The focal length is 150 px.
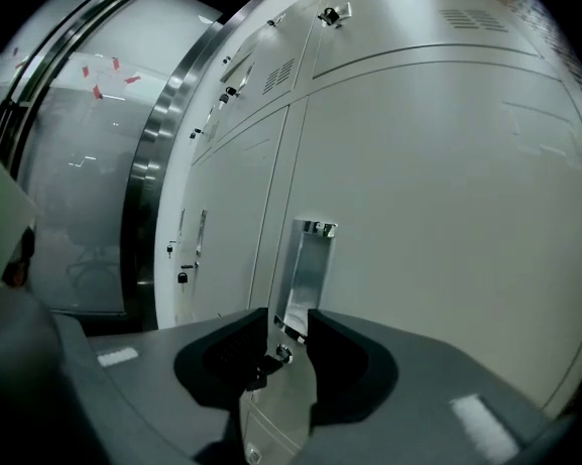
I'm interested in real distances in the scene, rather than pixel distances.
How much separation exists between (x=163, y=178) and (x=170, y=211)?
0.140 m

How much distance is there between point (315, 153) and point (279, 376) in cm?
22.9

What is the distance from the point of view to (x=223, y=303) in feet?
0.717

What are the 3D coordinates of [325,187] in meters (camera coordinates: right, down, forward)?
(0.028, -0.037, 0.121)

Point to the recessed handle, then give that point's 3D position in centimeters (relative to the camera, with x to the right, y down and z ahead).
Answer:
(309, 271), at (1.5, 3.2, 12.2)

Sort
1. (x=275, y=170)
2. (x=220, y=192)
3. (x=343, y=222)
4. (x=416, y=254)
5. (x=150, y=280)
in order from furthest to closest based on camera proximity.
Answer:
(x=150, y=280) → (x=220, y=192) → (x=275, y=170) → (x=343, y=222) → (x=416, y=254)

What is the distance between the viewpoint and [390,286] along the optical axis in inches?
3.20

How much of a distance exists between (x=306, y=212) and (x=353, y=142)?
0.070 metres

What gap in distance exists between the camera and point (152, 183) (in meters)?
0.466

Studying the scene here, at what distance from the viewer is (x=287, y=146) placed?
15.7 centimetres

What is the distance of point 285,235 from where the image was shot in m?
0.144

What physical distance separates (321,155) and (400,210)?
0.081 metres

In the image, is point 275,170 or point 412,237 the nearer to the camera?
point 412,237

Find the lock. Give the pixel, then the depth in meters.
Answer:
[281, 355], 0.122 meters

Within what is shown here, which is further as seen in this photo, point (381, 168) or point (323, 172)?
point (323, 172)

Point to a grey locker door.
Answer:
[441, 216]

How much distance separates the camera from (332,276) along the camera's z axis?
108 millimetres

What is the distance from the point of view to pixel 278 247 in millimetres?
149

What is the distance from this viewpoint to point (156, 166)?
18.28 inches

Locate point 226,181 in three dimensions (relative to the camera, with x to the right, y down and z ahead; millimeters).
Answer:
(-116, -93, 256)
